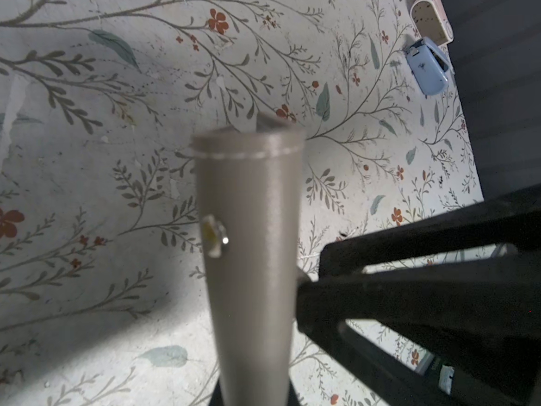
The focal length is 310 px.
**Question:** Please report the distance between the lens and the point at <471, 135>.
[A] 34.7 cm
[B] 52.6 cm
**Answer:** [B] 52.6 cm

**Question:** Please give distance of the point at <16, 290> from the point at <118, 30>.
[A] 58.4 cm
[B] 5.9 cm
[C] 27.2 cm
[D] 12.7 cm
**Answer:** [D] 12.7 cm

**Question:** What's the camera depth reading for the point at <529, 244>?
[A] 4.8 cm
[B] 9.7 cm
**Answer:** [B] 9.7 cm

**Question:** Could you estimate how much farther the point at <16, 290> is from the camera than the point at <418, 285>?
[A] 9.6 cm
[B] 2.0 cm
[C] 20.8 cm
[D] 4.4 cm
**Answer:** [D] 4.4 cm

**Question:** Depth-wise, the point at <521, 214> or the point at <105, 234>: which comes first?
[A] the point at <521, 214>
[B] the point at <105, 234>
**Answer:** [A] the point at <521, 214>

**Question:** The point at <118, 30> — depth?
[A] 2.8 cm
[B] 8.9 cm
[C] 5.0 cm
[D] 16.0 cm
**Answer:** [D] 16.0 cm

